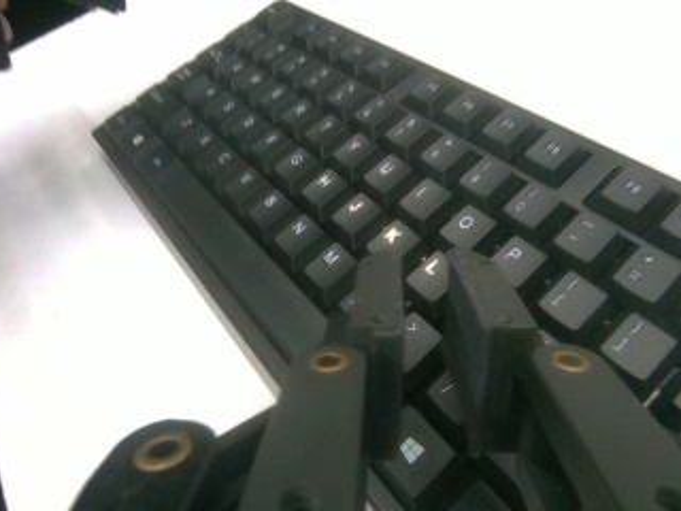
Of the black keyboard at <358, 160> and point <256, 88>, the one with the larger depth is point <256, 88>.
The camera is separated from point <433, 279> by thirteen centimetres.
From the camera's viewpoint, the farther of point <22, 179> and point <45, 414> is point <22, 179>.
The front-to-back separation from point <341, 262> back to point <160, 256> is five centimetres.
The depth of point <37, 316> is twenty centimetres.
